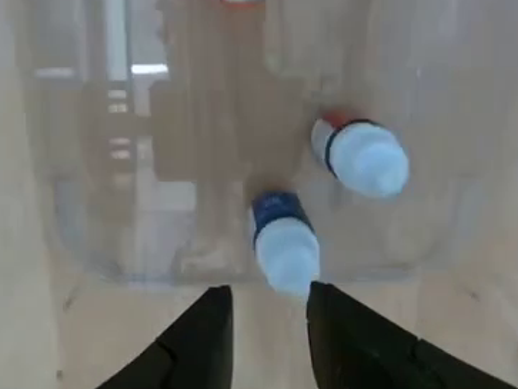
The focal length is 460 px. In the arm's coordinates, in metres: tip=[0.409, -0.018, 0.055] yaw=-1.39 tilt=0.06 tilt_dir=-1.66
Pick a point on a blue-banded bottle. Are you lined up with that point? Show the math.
Blue-banded bottle: at (283, 240)
Spot straight below the gripper: (257, 261)
Gap right in the image ≈ 0.006 m
Gap up in the image ≈ 0.006 m
Image right, in the arm's axes = (cos(yaw), sin(yaw)) = (cos(-1.39), sin(-1.39)) = (0.180, -0.984)
Image up, in the arm's axes = (-sin(yaw), cos(yaw)) = (0.984, 0.180)
Move = gap right × image right + gap up × image up = 0.006 × (0.180, -0.984) + 0.006 × (0.984, 0.180) = (0.007, -0.005) m
New position = tip + move = (0.409, -0.018) + (0.007, -0.005) = (0.416, -0.023) m
Distance to move = √(0.007² + (-0.005)²) = 0.009 m
Lined up (within 0.02 m)? 0.009 < 0.02, so yes
